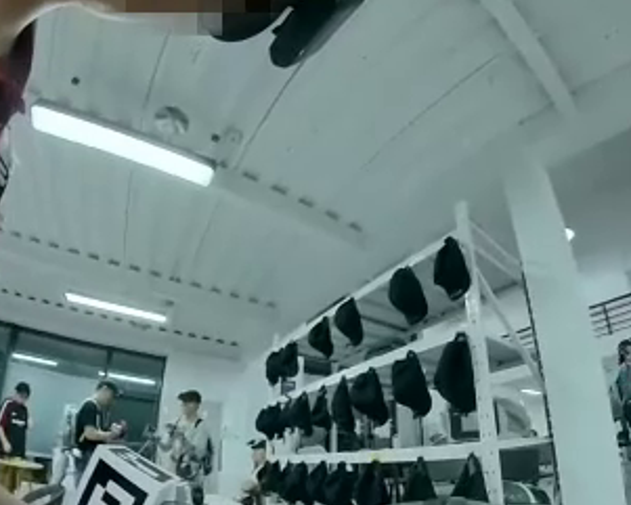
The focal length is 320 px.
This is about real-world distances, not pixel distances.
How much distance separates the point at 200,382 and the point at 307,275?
3.01m

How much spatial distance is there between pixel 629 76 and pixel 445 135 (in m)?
1.20

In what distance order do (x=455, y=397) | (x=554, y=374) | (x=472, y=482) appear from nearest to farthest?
1. (x=472, y=482)
2. (x=455, y=397)
3. (x=554, y=374)

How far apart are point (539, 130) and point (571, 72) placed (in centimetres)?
40.1

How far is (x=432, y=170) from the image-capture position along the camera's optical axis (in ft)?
7.31

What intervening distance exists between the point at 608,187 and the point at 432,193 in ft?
15.20

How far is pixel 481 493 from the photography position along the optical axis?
63.4 cm

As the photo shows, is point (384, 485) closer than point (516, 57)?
Yes

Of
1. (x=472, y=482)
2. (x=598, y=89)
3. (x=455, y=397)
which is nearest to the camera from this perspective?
(x=472, y=482)

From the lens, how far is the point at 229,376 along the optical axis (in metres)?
5.38

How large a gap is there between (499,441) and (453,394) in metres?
0.23

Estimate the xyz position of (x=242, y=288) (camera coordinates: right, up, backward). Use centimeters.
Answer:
(-87.4, -39.7, -398.6)

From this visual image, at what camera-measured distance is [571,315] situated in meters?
1.07

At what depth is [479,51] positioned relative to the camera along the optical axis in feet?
5.01

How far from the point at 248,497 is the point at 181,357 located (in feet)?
10.58

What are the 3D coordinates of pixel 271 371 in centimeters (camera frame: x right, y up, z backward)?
(-36.9, -87.2, -239.3)

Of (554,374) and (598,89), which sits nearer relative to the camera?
(554,374)

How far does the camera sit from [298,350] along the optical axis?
7.663 ft

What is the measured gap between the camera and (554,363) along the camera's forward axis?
3.335 ft

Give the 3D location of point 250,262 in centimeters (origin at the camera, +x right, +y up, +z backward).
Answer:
(-67.5, -9.8, -353.4)

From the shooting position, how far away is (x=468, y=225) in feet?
3.93

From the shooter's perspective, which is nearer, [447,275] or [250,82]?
[447,275]

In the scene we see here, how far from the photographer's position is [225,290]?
4.07 m
